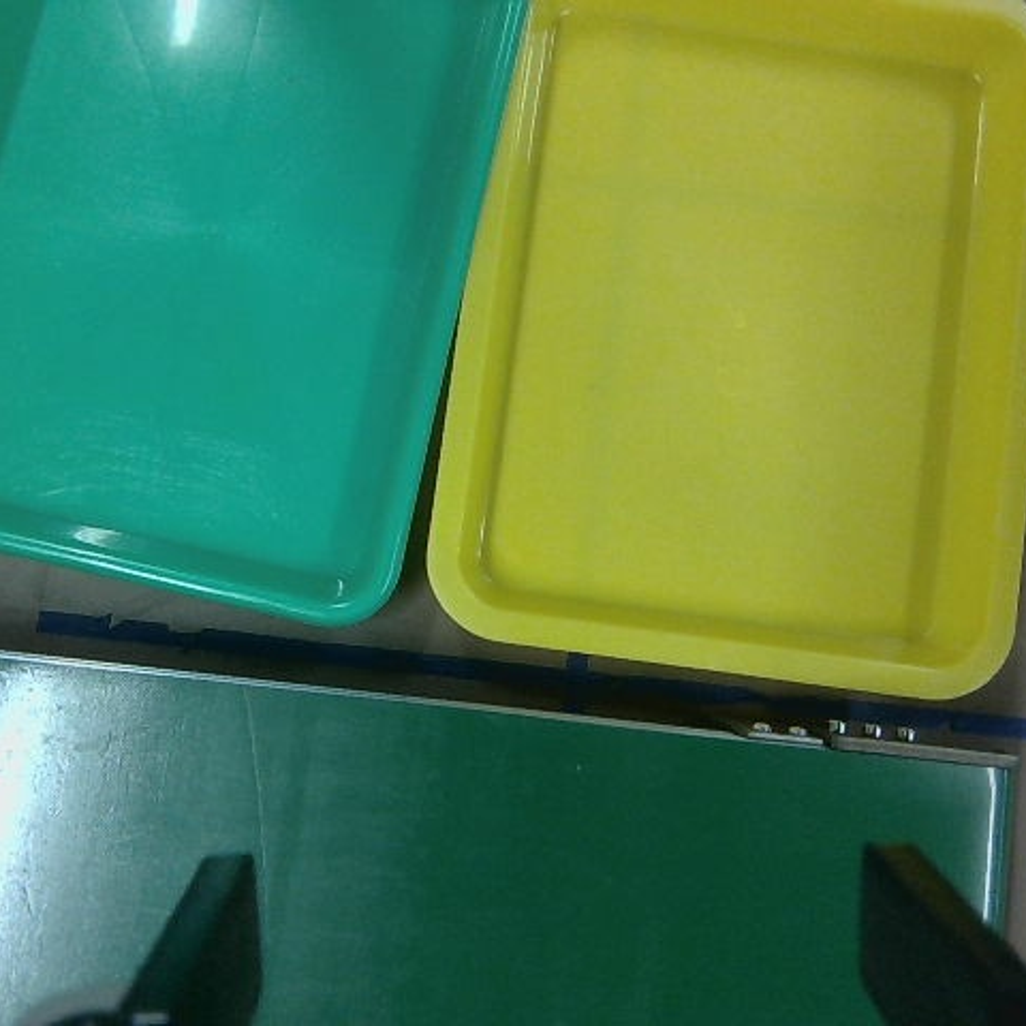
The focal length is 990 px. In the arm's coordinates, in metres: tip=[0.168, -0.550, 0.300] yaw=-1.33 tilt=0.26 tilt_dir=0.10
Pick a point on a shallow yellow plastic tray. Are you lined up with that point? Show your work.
Shallow yellow plastic tray: pixel (742, 415)
Where the gripper would land: (493, 746)
Gap right in the picture ≈ 0.123 m
Gap up in the picture ≈ 0.144 m
Picture right, in the arm's axes = (cos(yaw), sin(yaw)) = (cos(-1.33), sin(-1.33)) = (0.238, -0.971)
Picture up, in the arm's axes = (-sin(yaw), cos(yaw)) = (0.971, 0.238)
Move = gap right * picture right + gap up * picture up = 0.123 * (0.238, -0.971) + 0.144 * (0.971, 0.238) = (0.169, -0.085) m
New position = tip + move = (0.168, -0.550) + (0.169, -0.085) = (0.337, -0.635) m
Distance to move = sqrt(0.169^2 + (-0.085)^2) = 0.189 m
Lined up (within 0.02 m)? 0.189 >= 0.02, so no
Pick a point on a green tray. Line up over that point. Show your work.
Green tray: pixel (159, 358)
Where the gripper would land: (493, 746)
Gap right in the picture ≈ -0.148 m
Gap up in the picture ≈ 0.175 m
Picture right, in the arm's axes = (cos(yaw), sin(yaw)) = (cos(-1.33), sin(-1.33)) = (0.238, -0.971)
Picture up, in the arm's axes = (-sin(yaw), cos(yaw)) = (0.971, 0.238)
Move = gap right * picture right + gap up * picture up = -0.148 * (0.238, -0.971) + 0.175 * (0.971, 0.238) = (0.135, 0.185) m
New position = tip + move = (0.168, -0.550) + (0.135, 0.185) = (0.303, -0.365) m
Distance to move = sqrt(0.135^2 + 0.185^2) = 0.229 m
Lined up before the move (within 0.02 m)? 0.229 >= 0.02, so no
